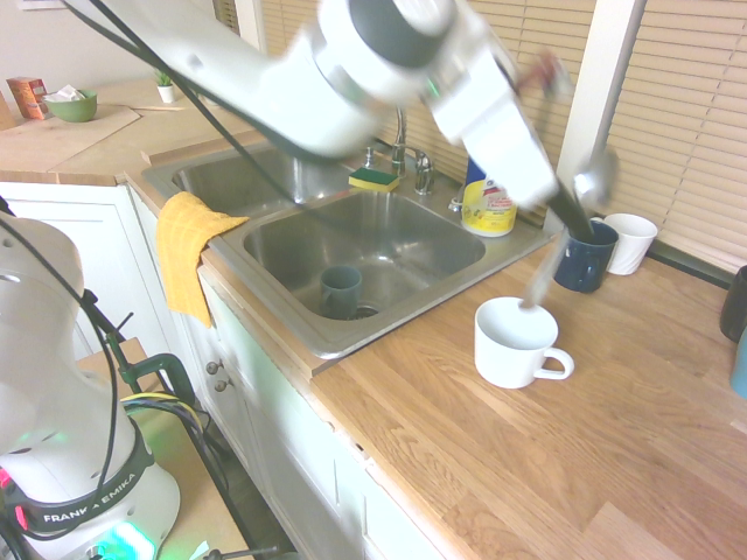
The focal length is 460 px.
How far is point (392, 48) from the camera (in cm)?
31.3
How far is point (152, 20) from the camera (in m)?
0.319
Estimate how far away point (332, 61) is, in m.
0.329
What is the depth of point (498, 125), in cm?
35.8
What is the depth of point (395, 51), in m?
0.315
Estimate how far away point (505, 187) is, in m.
0.377
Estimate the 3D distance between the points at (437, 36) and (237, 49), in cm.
16.2
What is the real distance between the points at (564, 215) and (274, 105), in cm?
30.1
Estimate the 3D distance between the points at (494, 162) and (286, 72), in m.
0.180
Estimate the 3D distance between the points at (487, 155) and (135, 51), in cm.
27.6
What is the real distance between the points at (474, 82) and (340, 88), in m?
0.104
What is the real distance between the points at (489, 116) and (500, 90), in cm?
2.4
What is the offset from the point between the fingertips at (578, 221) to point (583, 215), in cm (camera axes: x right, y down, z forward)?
-0.1, -0.4, -1.2
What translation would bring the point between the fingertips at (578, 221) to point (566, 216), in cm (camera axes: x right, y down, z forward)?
-1.7, -0.3, -1.0
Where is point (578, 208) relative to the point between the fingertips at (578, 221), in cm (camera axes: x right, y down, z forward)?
-0.8, -1.1, -1.7
